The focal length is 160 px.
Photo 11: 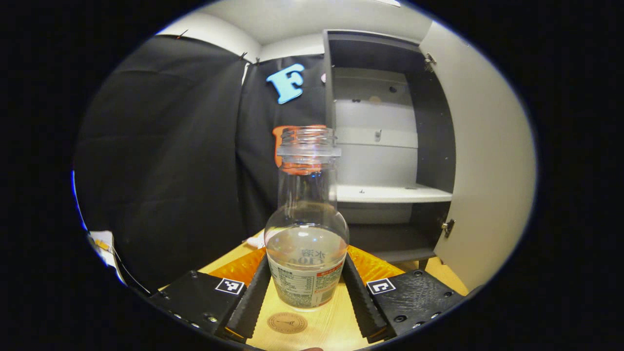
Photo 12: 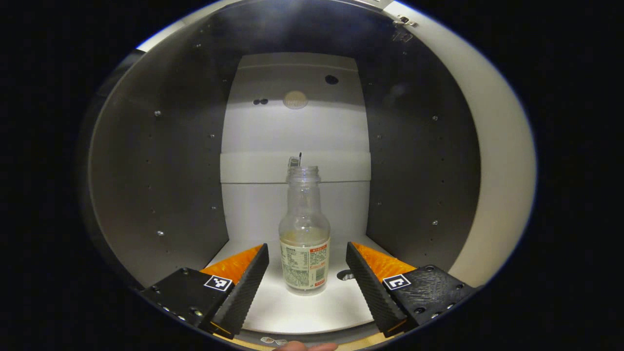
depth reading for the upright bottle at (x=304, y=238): 142 millimetres
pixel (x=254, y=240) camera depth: 299 millimetres
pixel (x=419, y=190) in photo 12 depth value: 186 millimetres
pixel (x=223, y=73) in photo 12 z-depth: 231 millimetres
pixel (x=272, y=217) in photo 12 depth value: 304 millimetres
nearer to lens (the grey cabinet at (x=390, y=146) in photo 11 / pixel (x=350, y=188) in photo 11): pixel (x=350, y=188) in photo 11
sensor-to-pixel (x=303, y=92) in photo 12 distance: 312 millimetres
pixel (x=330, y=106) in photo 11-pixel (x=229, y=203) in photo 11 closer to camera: pixel (x=330, y=106) in photo 11
